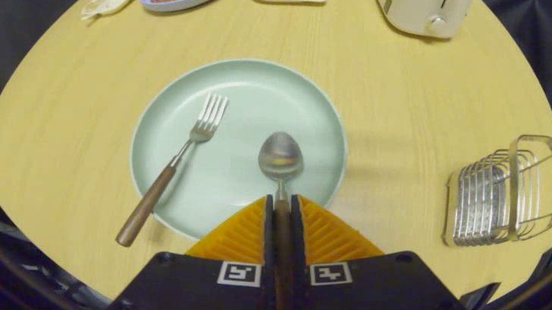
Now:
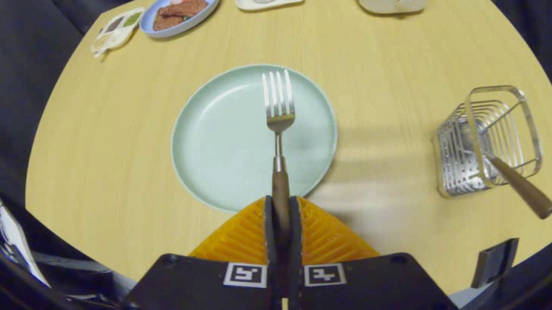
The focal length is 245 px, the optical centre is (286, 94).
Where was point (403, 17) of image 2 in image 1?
[429, 42]
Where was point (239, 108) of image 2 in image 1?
[229, 105]
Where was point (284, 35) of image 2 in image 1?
[297, 33]
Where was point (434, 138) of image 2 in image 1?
[453, 177]
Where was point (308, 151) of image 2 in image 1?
[304, 177]
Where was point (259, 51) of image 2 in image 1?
[264, 45]
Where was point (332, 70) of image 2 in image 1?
[346, 83]
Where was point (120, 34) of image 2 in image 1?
[116, 1]
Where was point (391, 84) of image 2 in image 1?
[410, 110]
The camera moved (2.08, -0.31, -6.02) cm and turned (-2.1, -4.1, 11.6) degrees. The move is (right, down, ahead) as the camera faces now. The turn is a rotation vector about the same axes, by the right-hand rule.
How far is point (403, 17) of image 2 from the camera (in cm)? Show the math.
Same point in image 1: (429, 42)
Lens distortion: too large to triangulate
Depth ≈ 37.8 cm
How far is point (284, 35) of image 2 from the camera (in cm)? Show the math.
Same point in image 1: (297, 33)
Lens distortion: too large to triangulate
Depth ≈ 39.8 cm
